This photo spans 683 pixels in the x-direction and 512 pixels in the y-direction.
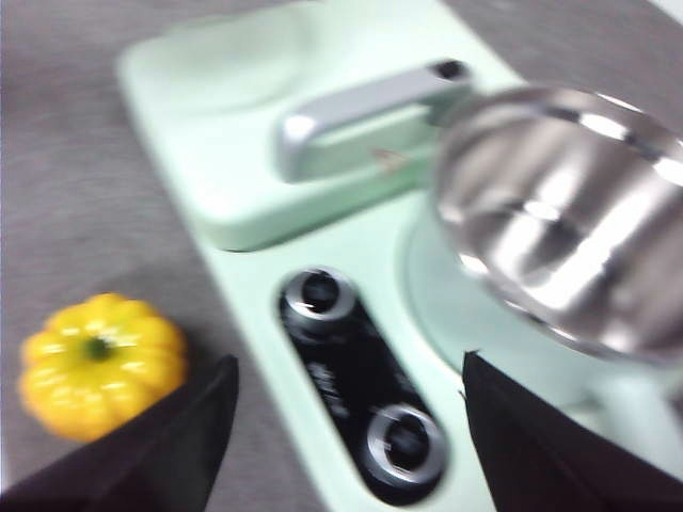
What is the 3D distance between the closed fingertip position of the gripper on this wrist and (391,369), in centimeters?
14.5

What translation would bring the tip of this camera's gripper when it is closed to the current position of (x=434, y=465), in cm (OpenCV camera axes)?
(3.8, 6.9, 10.2)

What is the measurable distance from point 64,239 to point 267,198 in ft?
0.557

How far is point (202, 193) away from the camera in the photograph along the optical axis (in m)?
0.274

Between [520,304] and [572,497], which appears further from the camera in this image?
[520,304]

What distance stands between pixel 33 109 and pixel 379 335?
347 mm

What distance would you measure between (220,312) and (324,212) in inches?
4.02

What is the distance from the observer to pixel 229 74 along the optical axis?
1.060 feet

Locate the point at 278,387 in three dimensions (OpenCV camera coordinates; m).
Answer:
(-0.038, 0.070, 0.252)

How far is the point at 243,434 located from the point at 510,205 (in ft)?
0.683

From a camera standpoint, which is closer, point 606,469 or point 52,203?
point 606,469

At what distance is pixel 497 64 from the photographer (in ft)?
1.166

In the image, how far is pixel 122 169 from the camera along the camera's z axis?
0.378 meters

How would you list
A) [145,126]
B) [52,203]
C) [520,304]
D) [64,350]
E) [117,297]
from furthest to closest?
[52,203]
[145,126]
[117,297]
[64,350]
[520,304]

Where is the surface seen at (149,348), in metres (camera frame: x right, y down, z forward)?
(-0.108, 0.051, 0.261)

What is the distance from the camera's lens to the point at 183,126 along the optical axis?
296mm

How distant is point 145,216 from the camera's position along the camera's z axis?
359 mm

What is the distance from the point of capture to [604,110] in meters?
0.270

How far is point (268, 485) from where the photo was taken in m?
0.278

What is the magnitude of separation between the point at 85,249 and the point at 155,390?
0.463 ft

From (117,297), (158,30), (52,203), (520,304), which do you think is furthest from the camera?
(158,30)

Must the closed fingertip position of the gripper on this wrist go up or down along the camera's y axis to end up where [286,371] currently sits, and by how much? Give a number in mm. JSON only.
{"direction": "down", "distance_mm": 33}

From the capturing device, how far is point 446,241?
21.7cm

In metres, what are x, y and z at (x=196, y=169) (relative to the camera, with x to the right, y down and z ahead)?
(-0.089, -0.050, 0.281)

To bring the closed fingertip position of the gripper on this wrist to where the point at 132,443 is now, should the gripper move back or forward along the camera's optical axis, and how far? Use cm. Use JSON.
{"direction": "back", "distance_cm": 4.2}

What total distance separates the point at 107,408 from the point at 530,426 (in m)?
0.223

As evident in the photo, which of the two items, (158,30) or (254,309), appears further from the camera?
(158,30)
